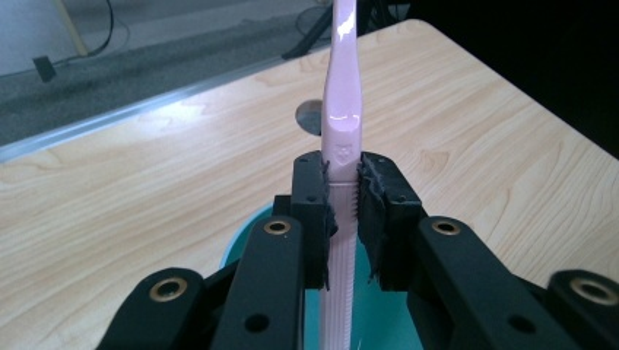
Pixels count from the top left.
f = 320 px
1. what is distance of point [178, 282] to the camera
6.1 cm
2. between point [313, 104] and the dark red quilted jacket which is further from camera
Not found
